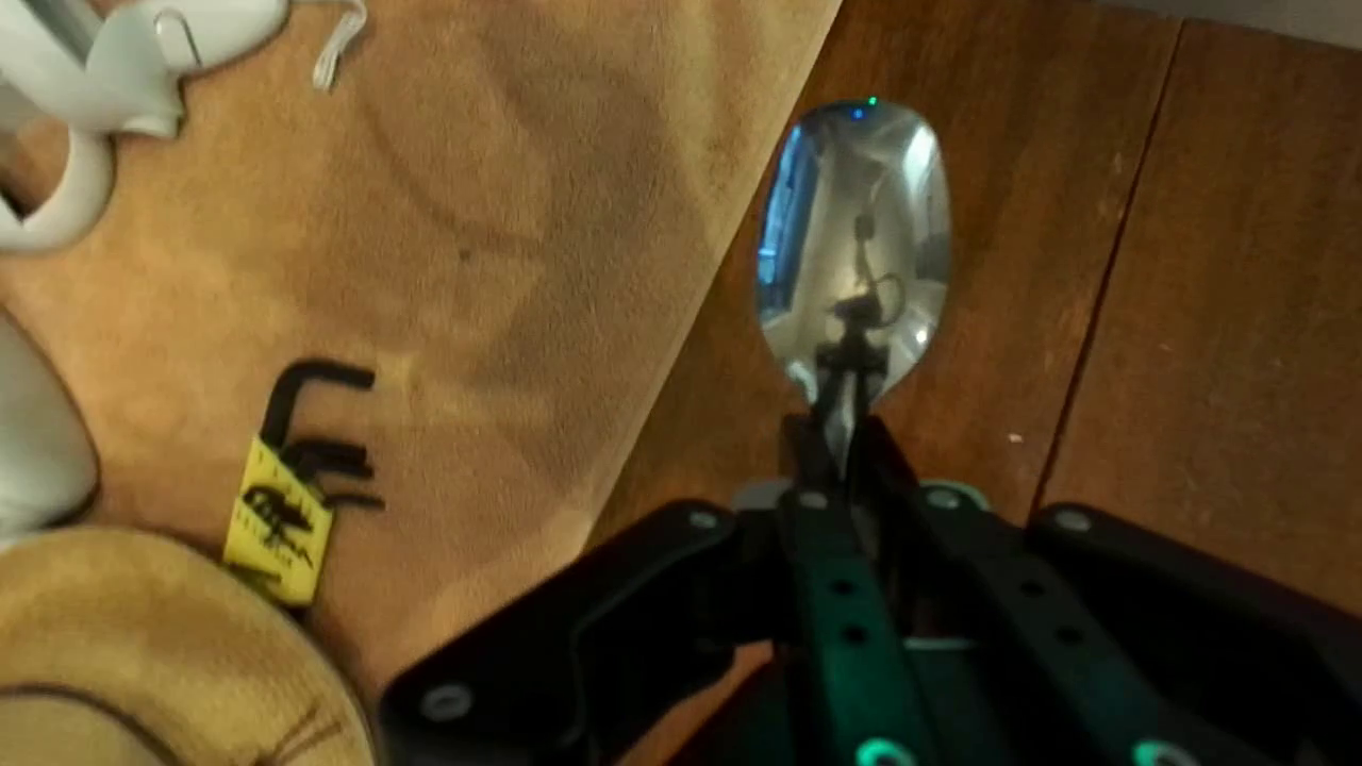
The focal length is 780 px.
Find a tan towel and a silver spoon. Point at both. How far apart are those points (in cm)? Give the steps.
Tan towel: at (451, 225), depth ~ 39.1 cm
Silver spoon: at (853, 251), depth ~ 16.3 cm
Gap in the image plane ~ 16.1 cm
Depth gap = 39.1 - 16.3 = 22.8 cm
Total distance = sqrt(gap in the image plane**2 + depth gap**2) = sqrt(16.1**2 + 22.8**2) = 27.9 cm
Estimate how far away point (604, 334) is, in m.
0.374
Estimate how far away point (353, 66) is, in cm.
40.4
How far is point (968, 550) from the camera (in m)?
0.109
